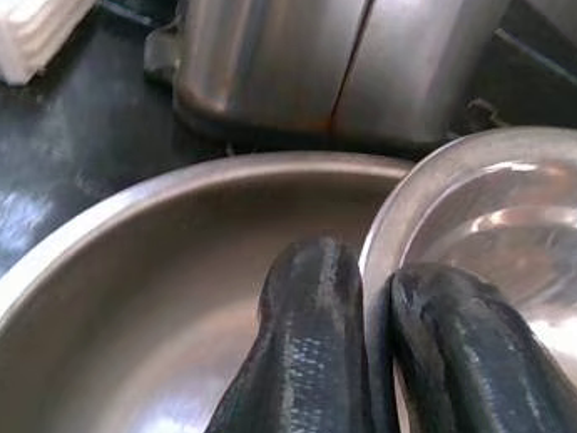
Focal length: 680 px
Input: I wonder if the surface at (99, 154) is further away from the camera than the surface at (291, 355).
Output: yes
Input: How much is the distance from the surface at (485, 114) to the surface at (74, 387), in meters? Use a full sentence.
Output: The surface at (485, 114) and the surface at (74, 387) sit about 0.232 m from each other.
Input: Looking at this photo, what's the depth of the surface at (485, 114), in meters? Use a full sentence.
Output: Measured from the camera, the surface at (485, 114) is 0.304 m away.
Input: How far into the scene is the surface at (7, 156), counting from the camera, in meters? Use a full sentence.
Output: The z-distance from the camera to the surface at (7, 156) is 0.206 m.
Input: which one is more distant the surface at (74, 387) or the surface at (285, 94)
Use a full sentence.
Output: Looking at the surface at (74, 387) and the surface at (285, 94), the one further back is the surface at (285, 94).
